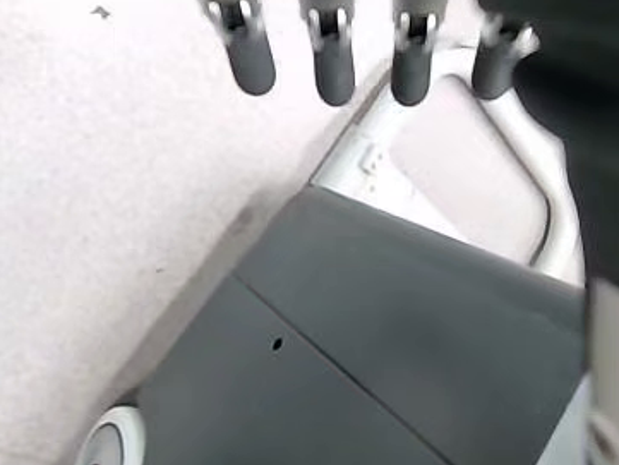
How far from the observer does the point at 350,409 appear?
1.077 feet

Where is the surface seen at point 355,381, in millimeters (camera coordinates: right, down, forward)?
(30, 95, 337)

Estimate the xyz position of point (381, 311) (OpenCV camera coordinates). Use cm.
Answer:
(4.9, 5.4, 35.9)

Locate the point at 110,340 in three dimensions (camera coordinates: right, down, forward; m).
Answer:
(-0.180, 0.101, 0.528)

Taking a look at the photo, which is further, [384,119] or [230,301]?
[384,119]

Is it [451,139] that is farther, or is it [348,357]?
[451,139]

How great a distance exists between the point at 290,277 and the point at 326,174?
0.17 metres

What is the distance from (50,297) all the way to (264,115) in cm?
25.2

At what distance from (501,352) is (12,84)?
418 mm

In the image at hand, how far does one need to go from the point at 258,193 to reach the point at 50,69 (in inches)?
7.85

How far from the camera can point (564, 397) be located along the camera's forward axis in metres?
0.25

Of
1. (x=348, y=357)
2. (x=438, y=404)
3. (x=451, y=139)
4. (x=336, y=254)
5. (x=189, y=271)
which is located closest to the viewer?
(x=438, y=404)

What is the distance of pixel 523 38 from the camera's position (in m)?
0.13

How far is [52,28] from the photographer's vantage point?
46.6 cm

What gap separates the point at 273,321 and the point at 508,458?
0.737 feet

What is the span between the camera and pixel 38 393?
0.51 meters

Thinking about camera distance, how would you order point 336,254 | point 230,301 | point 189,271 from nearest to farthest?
point 336,254 < point 230,301 < point 189,271

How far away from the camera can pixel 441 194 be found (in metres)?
0.68

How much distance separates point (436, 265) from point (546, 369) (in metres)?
0.11

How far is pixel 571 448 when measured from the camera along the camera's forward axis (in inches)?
9.95

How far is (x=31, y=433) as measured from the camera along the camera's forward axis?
51.4 cm

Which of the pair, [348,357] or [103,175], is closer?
[348,357]

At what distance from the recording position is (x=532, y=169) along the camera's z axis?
73.9 centimetres
